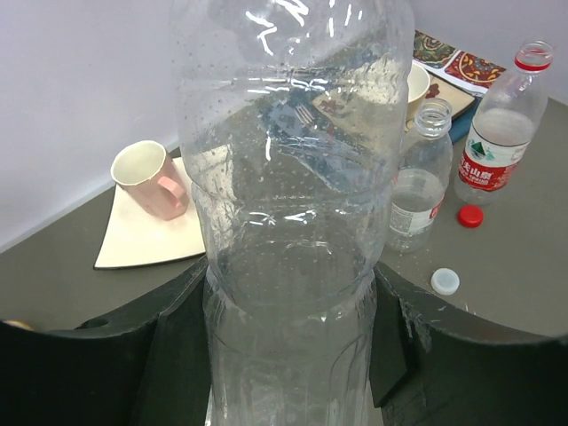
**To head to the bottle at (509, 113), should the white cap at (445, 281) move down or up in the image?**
up

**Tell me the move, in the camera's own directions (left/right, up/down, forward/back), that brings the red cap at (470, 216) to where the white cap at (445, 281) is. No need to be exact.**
left 53 mm, down 81 mm and back 39 mm

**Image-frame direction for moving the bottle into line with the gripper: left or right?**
left

